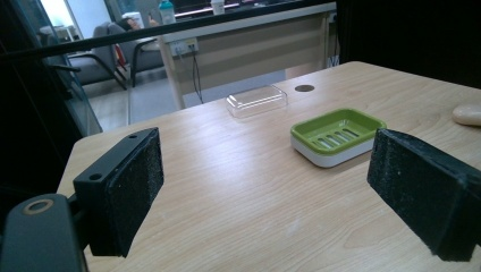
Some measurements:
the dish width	0.14m
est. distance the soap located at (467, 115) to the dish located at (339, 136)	0.21m
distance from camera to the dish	0.40m
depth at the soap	0.39m
